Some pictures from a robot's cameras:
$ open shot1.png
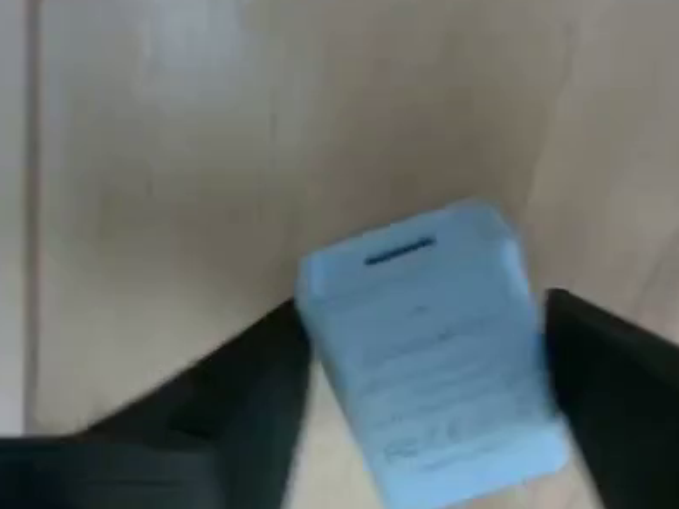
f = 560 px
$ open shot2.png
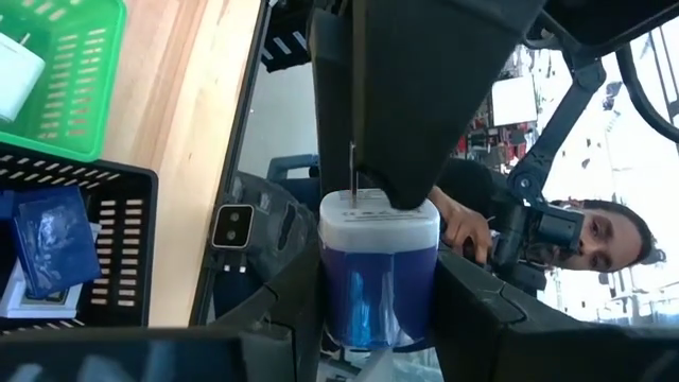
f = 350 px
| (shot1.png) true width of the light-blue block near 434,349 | 0.035 m |
